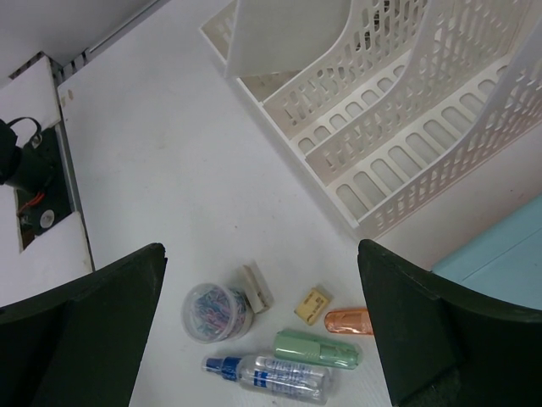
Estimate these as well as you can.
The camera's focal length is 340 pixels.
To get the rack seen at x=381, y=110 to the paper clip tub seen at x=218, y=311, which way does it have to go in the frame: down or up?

down

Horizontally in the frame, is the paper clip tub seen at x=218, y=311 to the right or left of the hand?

left

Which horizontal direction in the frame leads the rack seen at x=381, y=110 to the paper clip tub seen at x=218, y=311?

left

